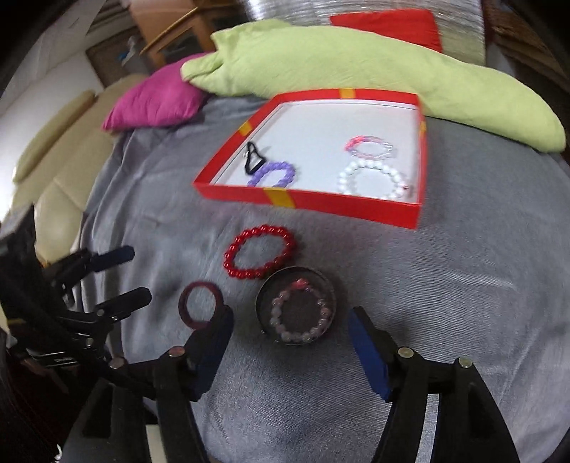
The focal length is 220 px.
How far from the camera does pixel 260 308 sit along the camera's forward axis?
168 mm

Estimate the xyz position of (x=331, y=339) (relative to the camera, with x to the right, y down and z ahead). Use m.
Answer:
(0.030, 0.061, 0.142)

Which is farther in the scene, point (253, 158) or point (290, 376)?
point (253, 158)

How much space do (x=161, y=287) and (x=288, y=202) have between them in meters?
0.168

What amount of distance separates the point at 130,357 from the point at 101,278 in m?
0.180

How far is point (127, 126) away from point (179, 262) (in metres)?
0.647

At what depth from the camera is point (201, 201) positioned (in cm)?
27.7

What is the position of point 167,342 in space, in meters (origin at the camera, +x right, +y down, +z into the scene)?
(-0.119, 0.090, 0.180)

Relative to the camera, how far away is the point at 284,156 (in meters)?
0.267

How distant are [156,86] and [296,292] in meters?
0.717

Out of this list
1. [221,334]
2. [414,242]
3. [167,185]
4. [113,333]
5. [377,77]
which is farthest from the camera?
[167,185]

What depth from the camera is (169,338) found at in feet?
0.595

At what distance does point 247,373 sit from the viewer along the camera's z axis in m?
0.146

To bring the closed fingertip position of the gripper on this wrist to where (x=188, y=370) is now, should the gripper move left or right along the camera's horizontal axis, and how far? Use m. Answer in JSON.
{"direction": "left", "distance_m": 0.040}

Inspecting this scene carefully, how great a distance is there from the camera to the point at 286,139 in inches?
11.48

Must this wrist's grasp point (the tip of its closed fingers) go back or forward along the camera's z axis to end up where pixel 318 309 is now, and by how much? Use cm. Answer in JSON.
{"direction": "forward", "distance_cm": 2.6}

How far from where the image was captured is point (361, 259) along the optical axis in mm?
166

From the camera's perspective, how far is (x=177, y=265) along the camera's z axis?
8.79 inches

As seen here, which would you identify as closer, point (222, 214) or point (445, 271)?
point (445, 271)

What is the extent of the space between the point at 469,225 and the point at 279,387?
0.211 m

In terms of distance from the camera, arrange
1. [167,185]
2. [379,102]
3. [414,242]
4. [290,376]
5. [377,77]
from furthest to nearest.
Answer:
[167,185] → [379,102] → [377,77] → [414,242] → [290,376]

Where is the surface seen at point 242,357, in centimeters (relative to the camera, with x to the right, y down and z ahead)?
(-3.5, 8.2, 15.3)

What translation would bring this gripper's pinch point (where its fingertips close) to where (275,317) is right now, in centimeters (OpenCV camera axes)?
(-1.1, 1.4, 3.1)

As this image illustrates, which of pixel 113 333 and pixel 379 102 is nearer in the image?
pixel 113 333

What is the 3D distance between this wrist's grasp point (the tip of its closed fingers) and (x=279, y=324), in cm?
3.4

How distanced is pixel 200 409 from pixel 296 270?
0.149 meters

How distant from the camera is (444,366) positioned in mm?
65
